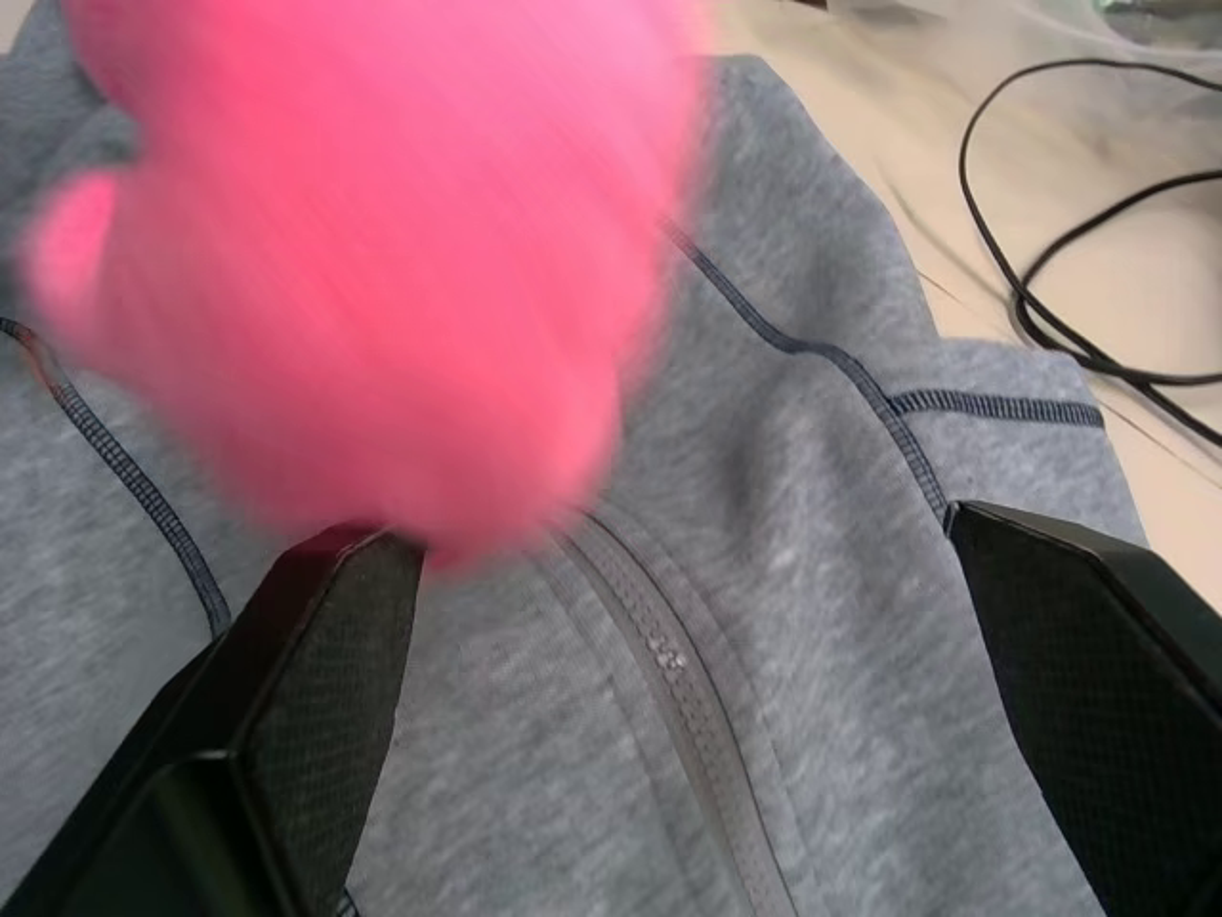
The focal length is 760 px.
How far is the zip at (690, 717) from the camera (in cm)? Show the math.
Physical size ≈ 1.2 cm
Opposite edges: (669, 729), (720, 703)
Size in pixels = √((720 − 669)² + (729 − 703)²) = 57 px
Distance from the camera = focal length × physical size ÷ size in pixels = 760 × 1.2 ÷ 57 = 16.0 cm
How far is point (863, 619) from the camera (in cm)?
16.7
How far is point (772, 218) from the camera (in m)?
0.236
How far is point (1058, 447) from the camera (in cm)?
18.1
